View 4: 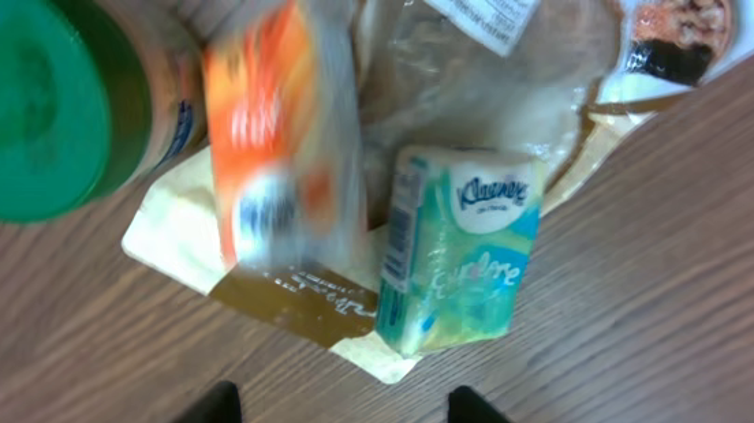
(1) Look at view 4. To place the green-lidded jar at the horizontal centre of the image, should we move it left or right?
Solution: right
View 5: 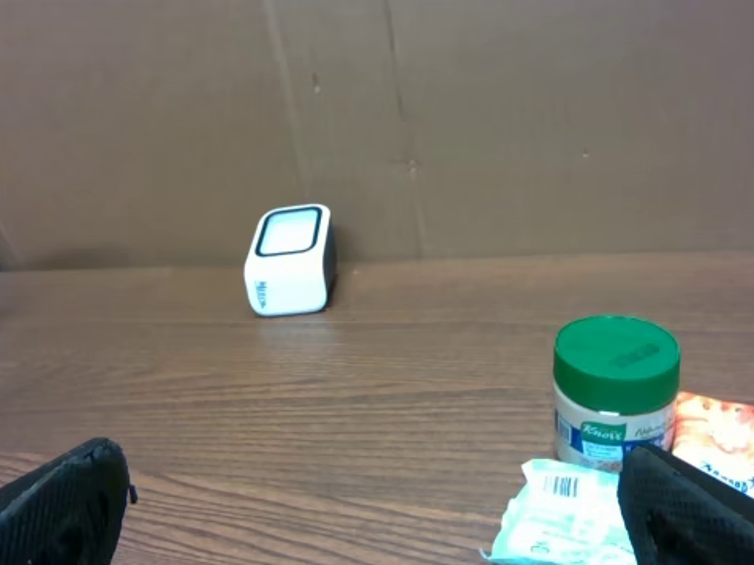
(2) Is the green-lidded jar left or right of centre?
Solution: right
